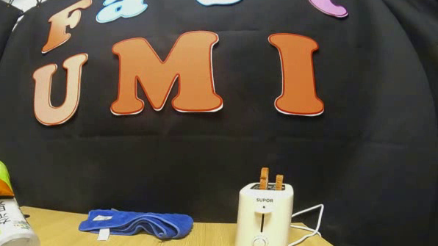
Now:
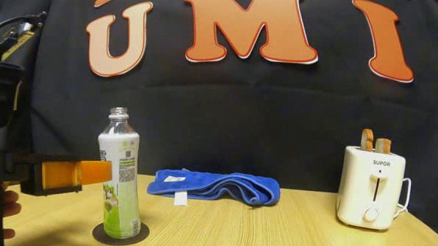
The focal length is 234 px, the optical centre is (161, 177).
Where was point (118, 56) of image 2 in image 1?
[57, 107]
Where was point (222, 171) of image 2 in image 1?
[143, 210]
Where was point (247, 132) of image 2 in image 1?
[161, 175]
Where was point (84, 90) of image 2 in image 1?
[29, 136]
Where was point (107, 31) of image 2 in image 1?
[50, 81]
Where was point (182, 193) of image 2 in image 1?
[105, 230]
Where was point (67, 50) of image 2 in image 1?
[17, 96]
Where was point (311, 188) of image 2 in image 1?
[224, 220]
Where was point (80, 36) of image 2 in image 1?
[28, 81]
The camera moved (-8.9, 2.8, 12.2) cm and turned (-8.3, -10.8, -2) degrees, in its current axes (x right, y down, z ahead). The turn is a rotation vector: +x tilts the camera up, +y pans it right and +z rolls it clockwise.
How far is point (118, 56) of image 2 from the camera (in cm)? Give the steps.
Same point in image 1: (57, 107)
Lens distortion: too large to triangulate
Estimated depth ≈ 68.1 cm
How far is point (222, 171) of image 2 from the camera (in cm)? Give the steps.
Same point in image 1: (143, 210)
Lens distortion: too large to triangulate
Estimated depth ≈ 64.9 cm
